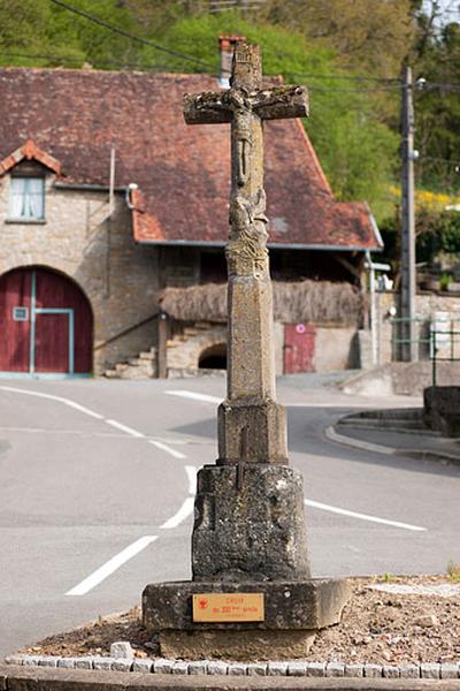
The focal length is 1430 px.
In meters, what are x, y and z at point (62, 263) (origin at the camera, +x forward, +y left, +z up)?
(41.47, 4.86, 2.39)

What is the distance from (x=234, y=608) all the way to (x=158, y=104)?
1529 inches

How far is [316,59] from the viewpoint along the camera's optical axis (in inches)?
2142

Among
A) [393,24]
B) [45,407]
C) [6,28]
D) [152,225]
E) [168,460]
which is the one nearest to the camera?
[168,460]

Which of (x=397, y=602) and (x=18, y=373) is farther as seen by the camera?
(x=18, y=373)

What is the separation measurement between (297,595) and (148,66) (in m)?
49.6

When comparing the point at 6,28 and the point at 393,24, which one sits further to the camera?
the point at 393,24

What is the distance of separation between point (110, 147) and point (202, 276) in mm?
5002

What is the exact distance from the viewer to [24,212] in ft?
137

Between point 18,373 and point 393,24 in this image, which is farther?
point 393,24

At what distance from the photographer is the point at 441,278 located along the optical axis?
47844 millimetres

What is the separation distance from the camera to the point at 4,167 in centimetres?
4116

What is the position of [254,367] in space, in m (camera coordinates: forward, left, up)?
(7.92, -0.14, -0.12)

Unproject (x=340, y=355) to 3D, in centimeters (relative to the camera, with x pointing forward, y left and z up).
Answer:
(4022, -313, -28)

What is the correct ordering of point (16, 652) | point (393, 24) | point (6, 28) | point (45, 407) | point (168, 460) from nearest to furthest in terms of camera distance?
point (16, 652) → point (168, 460) → point (45, 407) → point (6, 28) → point (393, 24)

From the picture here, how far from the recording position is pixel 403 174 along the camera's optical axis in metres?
38.1

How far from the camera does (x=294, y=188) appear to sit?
42781 millimetres

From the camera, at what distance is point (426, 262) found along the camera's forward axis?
51.8m

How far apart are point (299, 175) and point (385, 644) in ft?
121

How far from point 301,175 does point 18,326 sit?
31.7 ft

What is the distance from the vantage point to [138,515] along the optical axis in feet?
48.5

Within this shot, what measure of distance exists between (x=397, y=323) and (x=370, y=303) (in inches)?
36.7

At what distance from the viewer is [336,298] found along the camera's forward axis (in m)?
40.1
